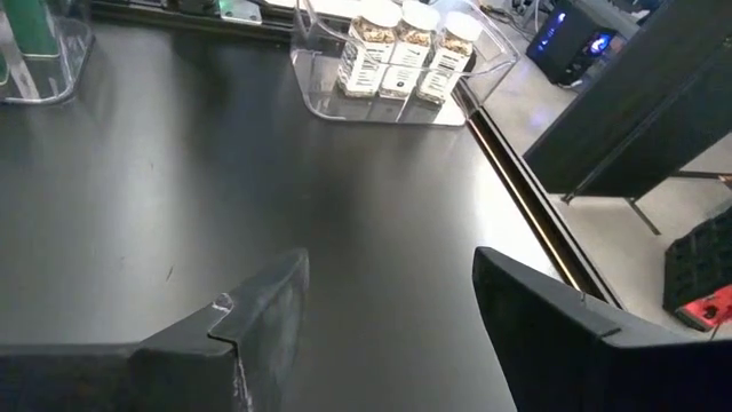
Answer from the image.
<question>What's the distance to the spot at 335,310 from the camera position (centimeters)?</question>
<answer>~28.6 centimeters</answer>
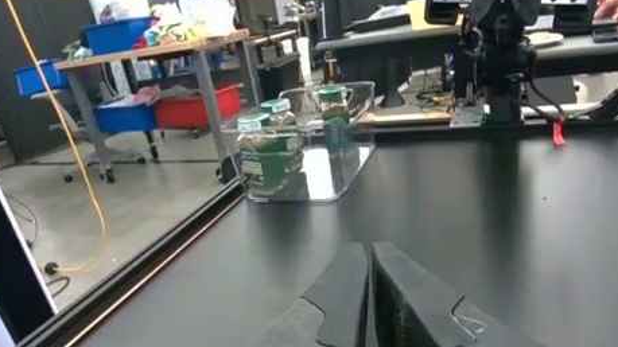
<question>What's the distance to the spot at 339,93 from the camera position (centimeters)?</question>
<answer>~68.3 centimeters</answer>
